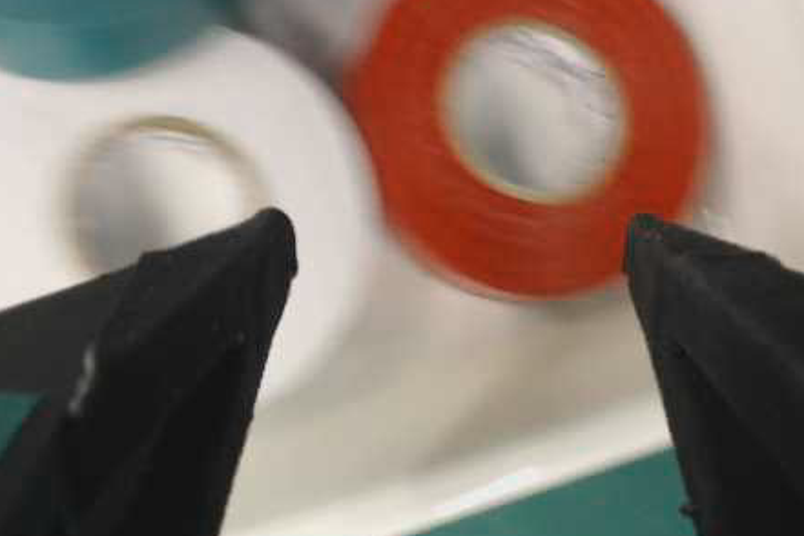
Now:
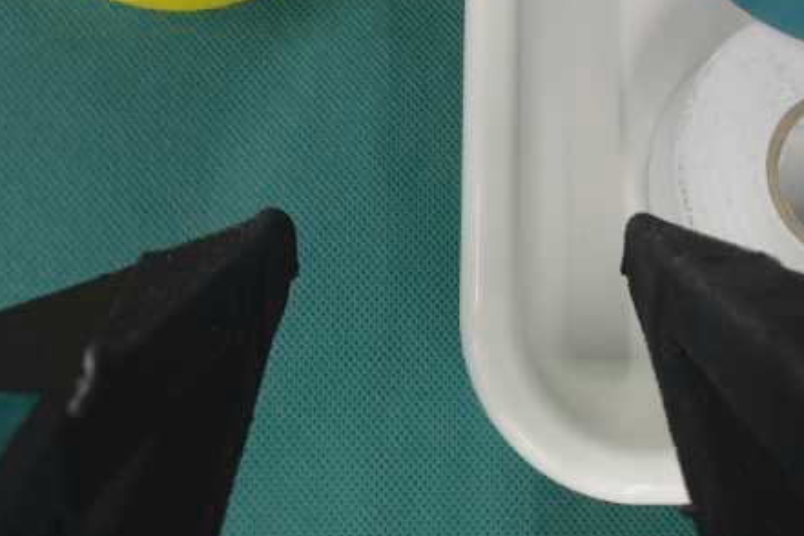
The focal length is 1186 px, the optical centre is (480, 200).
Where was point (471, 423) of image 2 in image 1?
out of view
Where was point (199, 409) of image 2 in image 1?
on the gripper
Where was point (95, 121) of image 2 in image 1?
out of view
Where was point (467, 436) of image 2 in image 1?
out of view
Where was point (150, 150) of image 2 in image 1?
out of view
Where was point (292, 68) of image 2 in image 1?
out of view
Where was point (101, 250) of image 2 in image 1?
out of view
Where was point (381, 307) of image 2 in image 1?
out of view
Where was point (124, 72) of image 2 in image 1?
out of view
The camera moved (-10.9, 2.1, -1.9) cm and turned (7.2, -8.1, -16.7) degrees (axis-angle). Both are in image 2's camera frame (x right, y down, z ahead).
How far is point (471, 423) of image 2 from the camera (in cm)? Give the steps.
Same point in image 1: out of view, so can't triangulate
Estimated depth: about 24.2 cm
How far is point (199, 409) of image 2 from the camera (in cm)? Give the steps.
Same point in image 1: it moves with the camera, so can't triangulate
Estimated depth: about 12.8 cm
